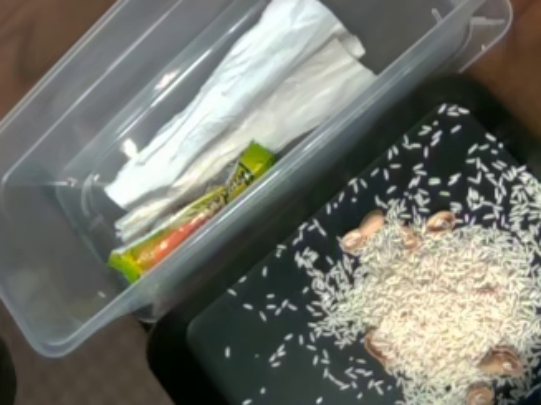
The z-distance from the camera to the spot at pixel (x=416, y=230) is 0.34 m.
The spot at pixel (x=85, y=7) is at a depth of 0.42 m.
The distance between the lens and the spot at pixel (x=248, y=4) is 0.36 m.
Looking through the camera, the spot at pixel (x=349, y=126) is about 0.32 m away.
